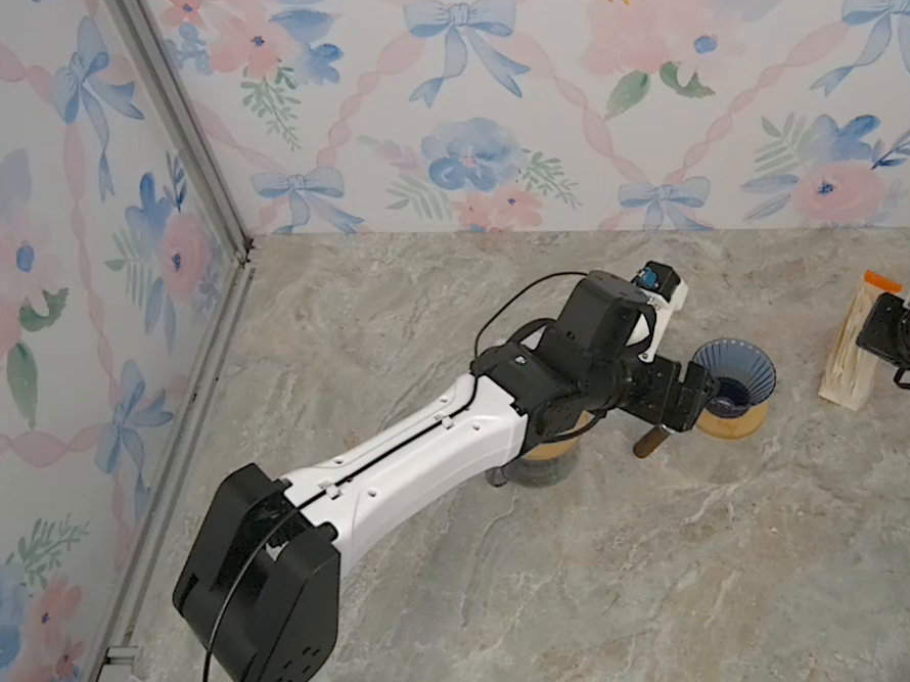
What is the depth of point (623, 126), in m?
1.108
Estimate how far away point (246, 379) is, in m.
1.063
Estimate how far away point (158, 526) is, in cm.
94.5
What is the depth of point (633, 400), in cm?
72.6
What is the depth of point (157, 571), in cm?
90.4
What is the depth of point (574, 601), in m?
0.870
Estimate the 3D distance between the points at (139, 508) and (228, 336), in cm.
26.8
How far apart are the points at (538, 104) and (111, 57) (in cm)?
53.7
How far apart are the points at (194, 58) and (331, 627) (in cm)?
83.5
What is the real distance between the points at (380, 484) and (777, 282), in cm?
84.2
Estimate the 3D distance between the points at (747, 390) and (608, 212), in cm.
43.8
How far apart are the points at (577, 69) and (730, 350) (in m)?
0.439
